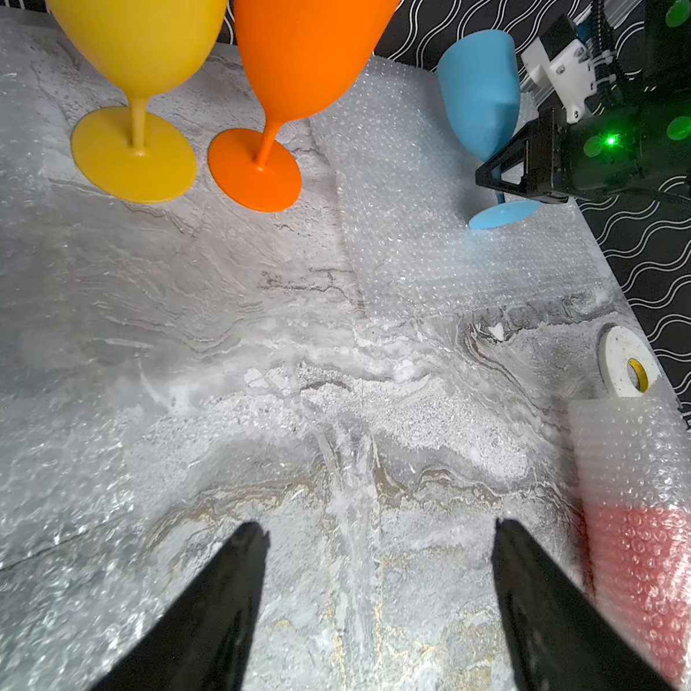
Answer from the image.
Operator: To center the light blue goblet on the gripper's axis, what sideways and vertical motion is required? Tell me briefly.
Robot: Translate 90 mm right and 130 mm up.
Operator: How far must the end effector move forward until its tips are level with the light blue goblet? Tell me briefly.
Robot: The light blue goblet: 375 mm.
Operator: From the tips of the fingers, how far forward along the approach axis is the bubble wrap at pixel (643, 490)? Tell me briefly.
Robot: About 165 mm along the axis.
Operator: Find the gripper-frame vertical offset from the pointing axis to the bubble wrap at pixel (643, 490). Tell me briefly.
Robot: Move 164 mm down.
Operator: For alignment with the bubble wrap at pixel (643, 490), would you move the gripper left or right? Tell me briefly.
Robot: I'm going with right.
